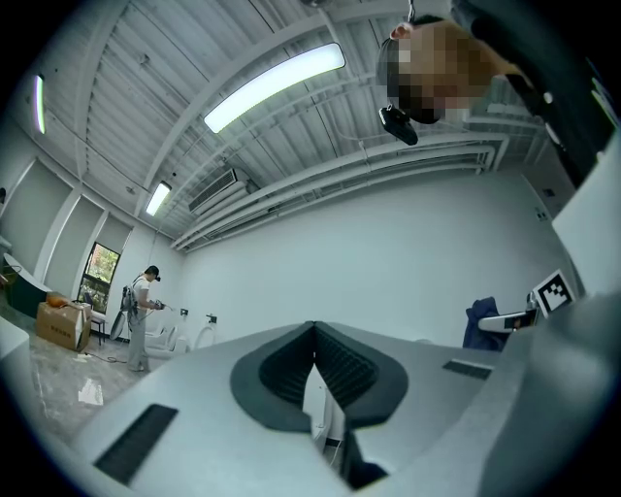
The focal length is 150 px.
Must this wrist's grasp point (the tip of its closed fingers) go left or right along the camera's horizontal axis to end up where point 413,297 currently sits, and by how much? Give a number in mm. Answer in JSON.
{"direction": "right", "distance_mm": 794}

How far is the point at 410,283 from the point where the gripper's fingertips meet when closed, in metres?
1.22

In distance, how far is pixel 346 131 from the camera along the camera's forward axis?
126.1cm

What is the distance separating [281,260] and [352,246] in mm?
836

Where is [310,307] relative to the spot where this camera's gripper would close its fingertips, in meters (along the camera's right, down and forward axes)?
(0.000, 0.494, 1.196)

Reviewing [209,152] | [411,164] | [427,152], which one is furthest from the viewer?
[209,152]

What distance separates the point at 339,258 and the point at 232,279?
1.60 metres

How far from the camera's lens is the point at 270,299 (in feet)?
5.08

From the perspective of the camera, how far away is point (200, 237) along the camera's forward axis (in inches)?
110.95

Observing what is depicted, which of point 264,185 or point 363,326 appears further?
point 264,185

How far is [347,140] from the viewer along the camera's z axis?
135.0 cm

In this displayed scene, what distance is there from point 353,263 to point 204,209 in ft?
7.94

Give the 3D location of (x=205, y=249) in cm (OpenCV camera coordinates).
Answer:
(-236.8, 2.6, 287.7)

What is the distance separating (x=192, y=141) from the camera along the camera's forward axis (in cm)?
123.7

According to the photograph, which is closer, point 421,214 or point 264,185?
point 421,214

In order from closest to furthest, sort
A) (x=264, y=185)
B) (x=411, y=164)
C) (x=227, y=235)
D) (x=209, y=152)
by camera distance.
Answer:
1. (x=411, y=164)
2. (x=209, y=152)
3. (x=264, y=185)
4. (x=227, y=235)

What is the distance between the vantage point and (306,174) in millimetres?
1399

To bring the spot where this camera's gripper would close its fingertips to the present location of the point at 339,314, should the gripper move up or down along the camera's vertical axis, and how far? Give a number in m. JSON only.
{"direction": "down", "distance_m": 0.512}

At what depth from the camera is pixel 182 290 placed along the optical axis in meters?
2.72

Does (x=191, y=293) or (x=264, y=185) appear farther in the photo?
(x=191, y=293)

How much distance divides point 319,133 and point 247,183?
1101 mm

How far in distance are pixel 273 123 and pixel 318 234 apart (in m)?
1.30

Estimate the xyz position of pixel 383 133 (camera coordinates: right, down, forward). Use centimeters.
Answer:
(78.5, -123.3, 121.6)

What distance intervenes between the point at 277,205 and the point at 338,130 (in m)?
1.24

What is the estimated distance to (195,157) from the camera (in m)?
1.45

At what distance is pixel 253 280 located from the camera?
70.38 inches

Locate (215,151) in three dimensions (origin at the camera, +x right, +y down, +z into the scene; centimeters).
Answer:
(-102.0, -105.1, 124.2)
